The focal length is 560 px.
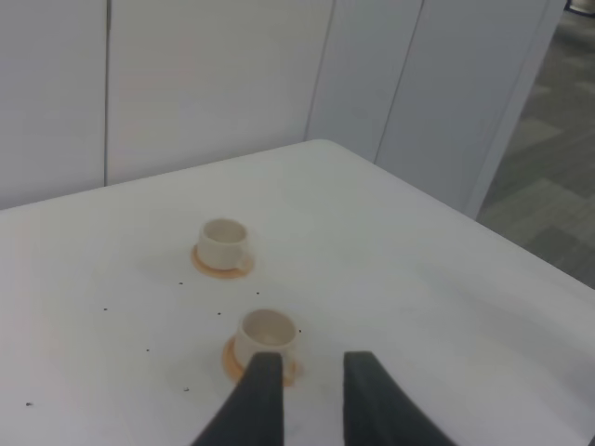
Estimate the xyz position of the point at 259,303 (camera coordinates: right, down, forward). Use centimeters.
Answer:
(-3.4, 7.9, 54.4)

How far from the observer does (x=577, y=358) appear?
21.94 inches

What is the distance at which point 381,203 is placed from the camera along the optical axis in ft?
2.368

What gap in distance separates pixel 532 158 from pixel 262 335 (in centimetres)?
233.1

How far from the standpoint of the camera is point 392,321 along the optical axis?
0.556 meters

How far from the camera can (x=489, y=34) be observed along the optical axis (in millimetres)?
1029

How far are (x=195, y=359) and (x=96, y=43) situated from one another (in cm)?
34.3

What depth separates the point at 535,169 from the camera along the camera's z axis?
7.998 ft

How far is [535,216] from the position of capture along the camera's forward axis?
2125mm

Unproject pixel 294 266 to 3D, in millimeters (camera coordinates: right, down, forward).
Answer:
(-1, 48, 598)

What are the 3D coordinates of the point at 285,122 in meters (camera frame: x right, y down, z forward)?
(-0.015, -0.151, 0.861)

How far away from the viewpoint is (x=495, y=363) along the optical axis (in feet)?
1.749

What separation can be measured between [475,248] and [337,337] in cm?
24.2

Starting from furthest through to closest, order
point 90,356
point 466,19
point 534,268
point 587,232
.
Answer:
point 587,232 > point 466,19 > point 534,268 > point 90,356

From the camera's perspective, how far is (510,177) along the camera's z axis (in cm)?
233.5

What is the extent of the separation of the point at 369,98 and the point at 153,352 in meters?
0.640

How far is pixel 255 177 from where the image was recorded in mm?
732

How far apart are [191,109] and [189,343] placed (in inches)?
13.56

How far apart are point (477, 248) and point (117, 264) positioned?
409 millimetres

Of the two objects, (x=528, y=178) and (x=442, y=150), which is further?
(x=528, y=178)

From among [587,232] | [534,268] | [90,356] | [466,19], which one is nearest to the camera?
[90,356]

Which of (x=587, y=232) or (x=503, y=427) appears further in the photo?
(x=587, y=232)

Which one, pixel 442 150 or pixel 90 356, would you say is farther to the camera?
pixel 442 150
